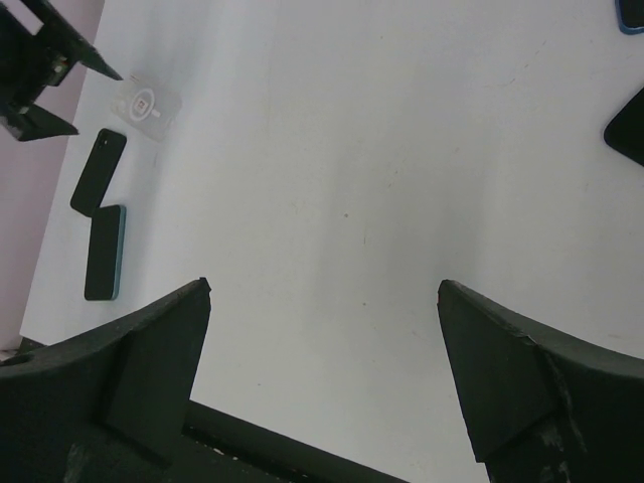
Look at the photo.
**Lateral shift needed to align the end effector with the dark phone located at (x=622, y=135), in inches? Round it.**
Laterally, the dark phone located at (x=622, y=135) lies away from the gripper tips by 10 in to the right.

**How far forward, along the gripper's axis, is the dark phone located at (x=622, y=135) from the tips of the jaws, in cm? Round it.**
Along the gripper's pointing direction, the dark phone located at (x=622, y=135) lies ahead of the fingertips by 20 cm.

